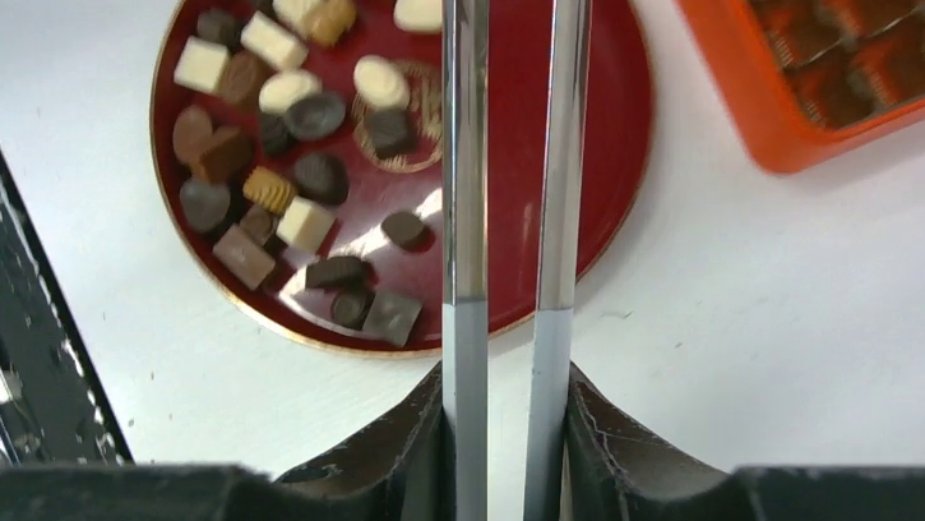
1. Which direction, right or left, do you sweep the gold emblem to get it closer to the gripper, as the camera sees it?
Right
2. Which side of the gold emblem do I put my fingers on to slide it closer to the gripper, right or left, in the camera view?
Left
